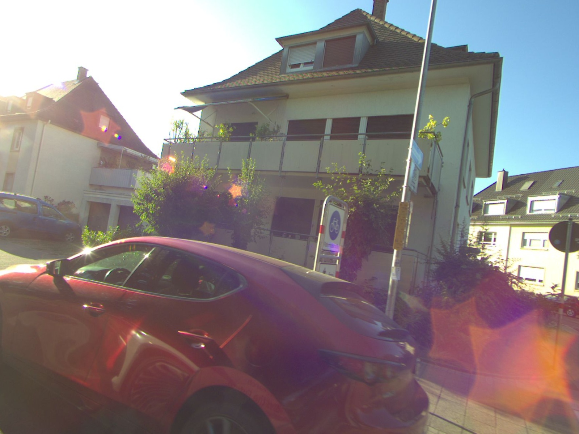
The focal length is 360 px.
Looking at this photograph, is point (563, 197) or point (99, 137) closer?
point (99, 137)

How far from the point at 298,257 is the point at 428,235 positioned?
12.4 feet

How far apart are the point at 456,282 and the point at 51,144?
2585 centimetres

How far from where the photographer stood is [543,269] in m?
33.7

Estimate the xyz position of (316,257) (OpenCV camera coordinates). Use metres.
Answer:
(0.71, 1.06, 9.68)

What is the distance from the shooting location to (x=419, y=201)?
35.0 feet

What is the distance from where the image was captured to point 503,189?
4298cm

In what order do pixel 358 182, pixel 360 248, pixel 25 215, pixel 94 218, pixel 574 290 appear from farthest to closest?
1. pixel 574 290
2. pixel 94 218
3. pixel 25 215
4. pixel 358 182
5. pixel 360 248

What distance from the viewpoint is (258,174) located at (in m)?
11.0

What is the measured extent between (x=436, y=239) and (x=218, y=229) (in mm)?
6524

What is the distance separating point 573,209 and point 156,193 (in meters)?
36.6

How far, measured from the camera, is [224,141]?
11.9 metres

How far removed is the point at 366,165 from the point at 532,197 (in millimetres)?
34542

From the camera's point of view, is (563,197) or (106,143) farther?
(563,197)

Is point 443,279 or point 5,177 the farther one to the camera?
point 5,177

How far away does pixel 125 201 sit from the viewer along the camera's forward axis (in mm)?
17315

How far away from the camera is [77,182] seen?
25.0m

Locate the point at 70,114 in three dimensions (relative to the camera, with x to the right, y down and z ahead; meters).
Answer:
(-15.72, -7.12, 24.91)

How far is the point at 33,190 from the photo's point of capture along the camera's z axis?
884 inches

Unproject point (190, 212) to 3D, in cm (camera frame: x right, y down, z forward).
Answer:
(-303, -12, 1072)

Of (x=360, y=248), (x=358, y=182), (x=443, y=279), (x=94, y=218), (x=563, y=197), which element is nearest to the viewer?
(x=443, y=279)

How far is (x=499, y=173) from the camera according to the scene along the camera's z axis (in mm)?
43697

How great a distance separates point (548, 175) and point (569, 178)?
8.80ft
